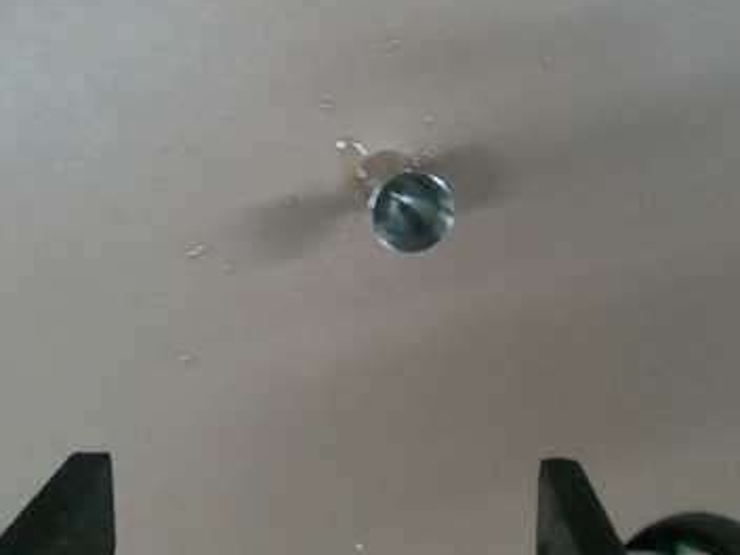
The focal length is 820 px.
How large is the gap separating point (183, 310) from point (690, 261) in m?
0.379

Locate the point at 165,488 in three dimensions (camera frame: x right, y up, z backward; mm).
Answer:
(-152, -155, -621)

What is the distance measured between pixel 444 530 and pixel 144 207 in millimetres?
340

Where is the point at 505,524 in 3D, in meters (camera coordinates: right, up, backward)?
(0.107, -0.193, -0.662)

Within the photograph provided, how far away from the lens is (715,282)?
626 millimetres

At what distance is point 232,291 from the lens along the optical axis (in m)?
0.585

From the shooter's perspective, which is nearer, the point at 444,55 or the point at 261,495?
the point at 444,55

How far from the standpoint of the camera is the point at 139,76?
53.7cm

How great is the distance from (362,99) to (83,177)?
0.650 feet

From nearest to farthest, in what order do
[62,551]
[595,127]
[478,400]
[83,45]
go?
[62,551]
[83,45]
[595,127]
[478,400]

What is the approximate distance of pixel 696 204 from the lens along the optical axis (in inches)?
23.89

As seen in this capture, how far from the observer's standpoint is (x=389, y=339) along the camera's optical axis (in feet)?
1.995

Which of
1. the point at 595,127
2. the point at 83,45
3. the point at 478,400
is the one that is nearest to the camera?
the point at 83,45

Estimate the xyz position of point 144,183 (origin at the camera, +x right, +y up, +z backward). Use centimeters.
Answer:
(-15.5, 6.5, -55.7)

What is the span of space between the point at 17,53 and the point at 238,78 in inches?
5.69

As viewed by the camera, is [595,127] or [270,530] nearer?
[595,127]

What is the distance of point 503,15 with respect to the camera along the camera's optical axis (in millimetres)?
552

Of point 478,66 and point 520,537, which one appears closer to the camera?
point 478,66

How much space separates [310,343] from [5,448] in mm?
231

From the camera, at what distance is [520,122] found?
1.885 feet

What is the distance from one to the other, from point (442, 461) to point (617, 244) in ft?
0.694

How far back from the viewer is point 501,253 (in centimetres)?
60.0

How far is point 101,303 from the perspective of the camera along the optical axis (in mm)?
577
